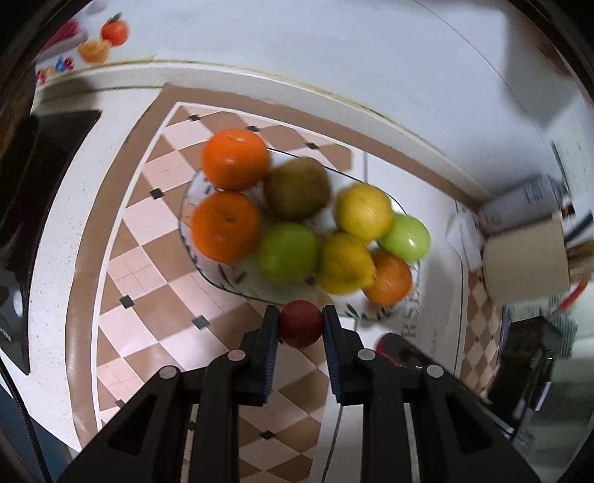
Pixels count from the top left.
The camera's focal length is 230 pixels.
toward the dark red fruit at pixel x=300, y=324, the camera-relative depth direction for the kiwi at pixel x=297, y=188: closer
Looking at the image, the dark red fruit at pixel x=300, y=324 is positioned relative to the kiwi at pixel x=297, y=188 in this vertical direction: down.
